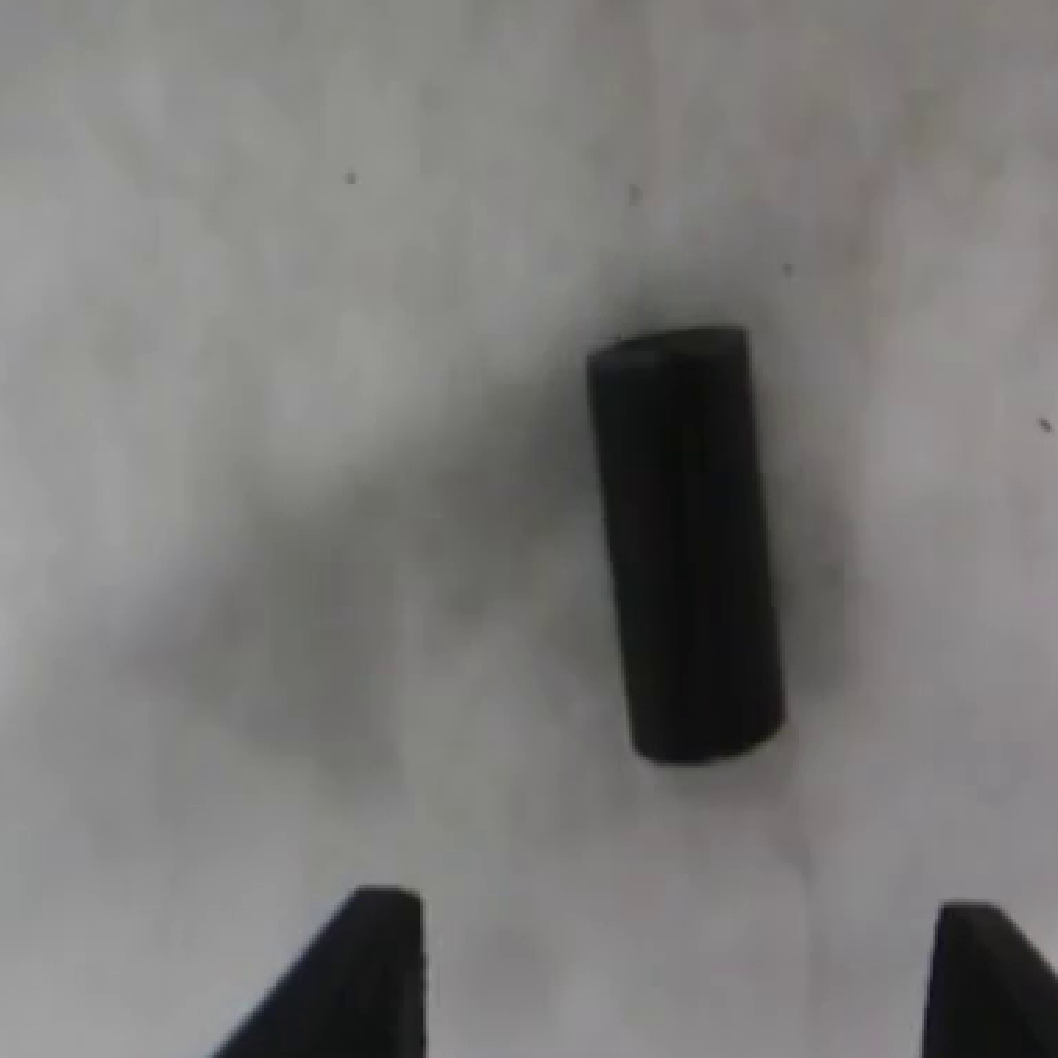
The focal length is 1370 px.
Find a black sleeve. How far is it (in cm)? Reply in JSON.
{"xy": [683, 580], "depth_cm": 13.0}
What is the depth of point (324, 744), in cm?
13.8
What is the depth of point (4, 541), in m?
0.13
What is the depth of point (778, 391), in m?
0.14
